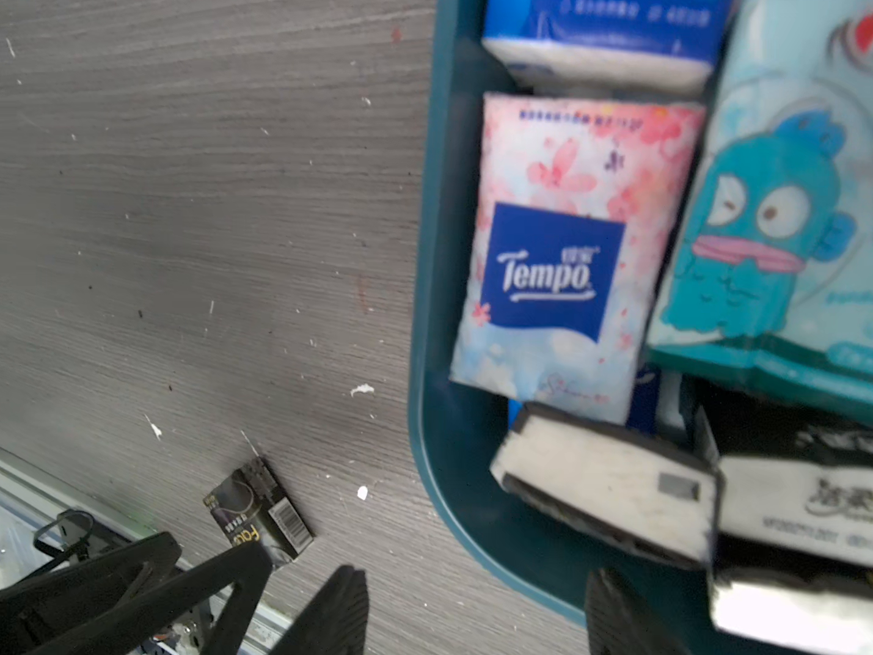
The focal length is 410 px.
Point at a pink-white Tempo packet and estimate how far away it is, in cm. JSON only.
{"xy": [559, 260], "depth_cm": 10.1}
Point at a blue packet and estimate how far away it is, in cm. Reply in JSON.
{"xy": [605, 31], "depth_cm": 8.6}
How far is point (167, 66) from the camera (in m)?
0.218
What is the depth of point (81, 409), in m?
0.364
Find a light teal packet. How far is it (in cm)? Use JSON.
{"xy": [839, 202], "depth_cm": 7.8}
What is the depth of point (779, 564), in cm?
9.7
